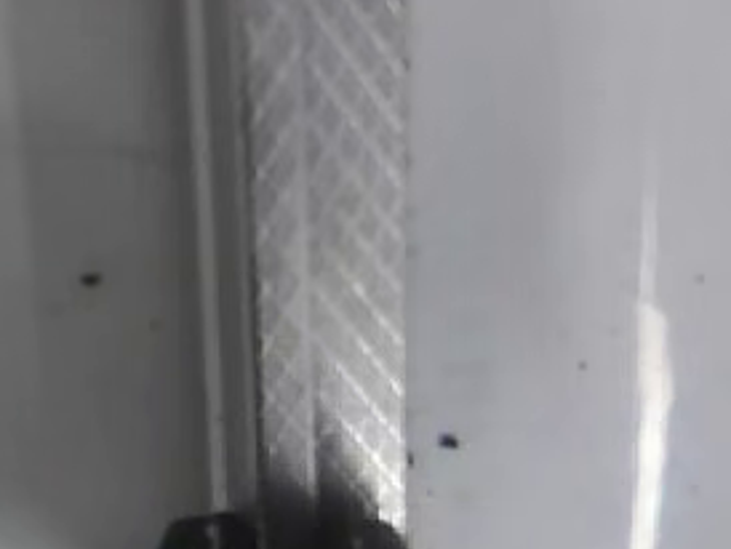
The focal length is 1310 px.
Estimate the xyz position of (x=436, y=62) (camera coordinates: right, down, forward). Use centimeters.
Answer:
(0.6, -1.9, 11.6)

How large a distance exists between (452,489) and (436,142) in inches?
1.37

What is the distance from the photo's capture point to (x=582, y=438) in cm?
13.3

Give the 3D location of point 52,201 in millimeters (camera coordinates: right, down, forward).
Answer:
(-26, -6, 109)

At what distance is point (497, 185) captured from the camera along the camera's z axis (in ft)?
0.399

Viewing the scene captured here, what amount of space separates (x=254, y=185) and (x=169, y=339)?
0.018 metres

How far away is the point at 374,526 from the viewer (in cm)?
11.8

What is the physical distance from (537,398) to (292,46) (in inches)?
1.77

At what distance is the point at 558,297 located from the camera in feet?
0.418

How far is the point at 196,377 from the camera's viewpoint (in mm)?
118

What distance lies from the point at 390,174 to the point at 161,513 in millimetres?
39

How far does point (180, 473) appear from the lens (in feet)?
0.396

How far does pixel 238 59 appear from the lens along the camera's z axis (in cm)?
10.5

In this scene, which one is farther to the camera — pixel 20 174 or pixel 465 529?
pixel 465 529

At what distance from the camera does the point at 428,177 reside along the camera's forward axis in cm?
11.9

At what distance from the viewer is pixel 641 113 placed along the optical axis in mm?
125

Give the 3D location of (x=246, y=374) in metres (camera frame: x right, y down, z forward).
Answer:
(-0.010, 0.009, 0.113)

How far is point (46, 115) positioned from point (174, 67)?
0.011m

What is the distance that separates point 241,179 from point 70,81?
16 millimetres
